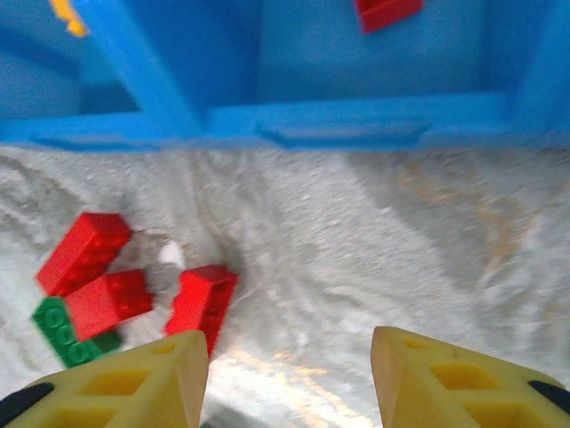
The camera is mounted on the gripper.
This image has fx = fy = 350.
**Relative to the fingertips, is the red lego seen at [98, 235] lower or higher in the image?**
higher

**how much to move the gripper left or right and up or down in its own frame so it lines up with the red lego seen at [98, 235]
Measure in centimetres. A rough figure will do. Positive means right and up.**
(-12, -4)

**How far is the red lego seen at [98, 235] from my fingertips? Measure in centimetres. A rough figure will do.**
18

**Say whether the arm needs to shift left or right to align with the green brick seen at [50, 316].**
left

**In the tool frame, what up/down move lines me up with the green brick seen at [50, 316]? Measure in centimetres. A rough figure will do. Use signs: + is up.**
-10

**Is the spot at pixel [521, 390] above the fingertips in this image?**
no

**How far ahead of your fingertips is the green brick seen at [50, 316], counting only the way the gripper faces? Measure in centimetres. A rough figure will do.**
12

